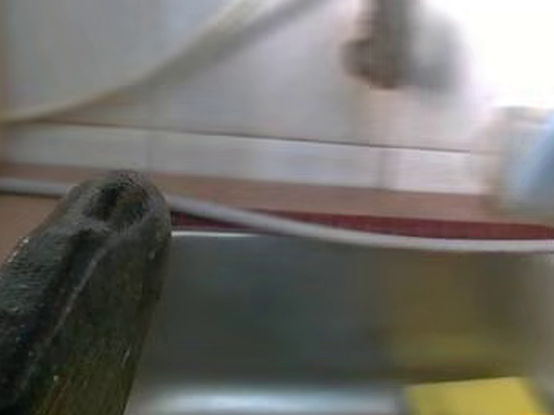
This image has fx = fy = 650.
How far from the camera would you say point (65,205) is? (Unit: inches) About 3.5 inches.
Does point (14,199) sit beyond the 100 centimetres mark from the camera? No.
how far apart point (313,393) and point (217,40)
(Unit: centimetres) About 27.4 centimetres.
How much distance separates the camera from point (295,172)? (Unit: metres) About 0.522 metres.
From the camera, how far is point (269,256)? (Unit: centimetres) About 44.7 centimetres.
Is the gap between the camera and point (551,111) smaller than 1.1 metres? Yes.
